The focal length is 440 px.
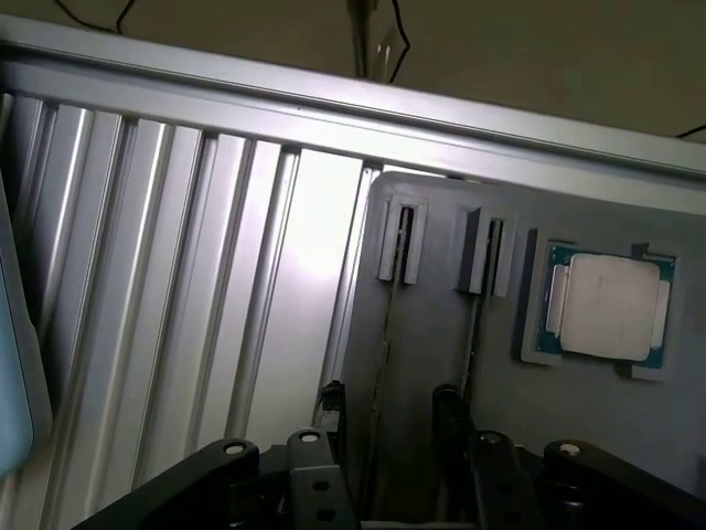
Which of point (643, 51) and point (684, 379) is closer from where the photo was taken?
point (684, 379)

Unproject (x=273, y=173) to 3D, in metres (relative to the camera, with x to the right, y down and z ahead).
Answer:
(-0.038, -0.046, 0.209)

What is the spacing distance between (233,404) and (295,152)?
0.125 metres

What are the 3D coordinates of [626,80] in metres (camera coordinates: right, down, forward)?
(0.696, -0.483, 1.091)

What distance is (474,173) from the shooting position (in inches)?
8.02

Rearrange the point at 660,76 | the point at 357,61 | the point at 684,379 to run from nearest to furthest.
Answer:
the point at 684,379, the point at 357,61, the point at 660,76

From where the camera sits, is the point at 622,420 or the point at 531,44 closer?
the point at 622,420

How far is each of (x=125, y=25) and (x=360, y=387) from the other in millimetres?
1293

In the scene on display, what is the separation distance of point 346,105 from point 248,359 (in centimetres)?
13.0

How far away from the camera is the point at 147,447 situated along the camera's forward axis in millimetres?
208

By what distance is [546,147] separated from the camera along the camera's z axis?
20.5 cm

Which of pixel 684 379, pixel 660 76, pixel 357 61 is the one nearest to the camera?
pixel 684 379

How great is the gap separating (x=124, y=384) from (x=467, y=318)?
0.165m

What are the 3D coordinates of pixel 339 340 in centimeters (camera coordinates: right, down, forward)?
(-0.6, 3.3, 20.7)

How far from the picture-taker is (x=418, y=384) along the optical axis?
193 mm

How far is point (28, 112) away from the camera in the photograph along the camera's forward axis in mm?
211

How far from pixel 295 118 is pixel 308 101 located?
1.1 centimetres

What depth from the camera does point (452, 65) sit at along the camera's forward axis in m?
1.094

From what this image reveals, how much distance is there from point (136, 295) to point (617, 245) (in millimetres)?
223

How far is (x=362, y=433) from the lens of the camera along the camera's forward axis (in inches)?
7.49

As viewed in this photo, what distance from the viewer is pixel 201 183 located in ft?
0.693

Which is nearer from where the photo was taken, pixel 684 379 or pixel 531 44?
pixel 684 379

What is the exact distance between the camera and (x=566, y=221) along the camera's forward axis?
0.628 ft
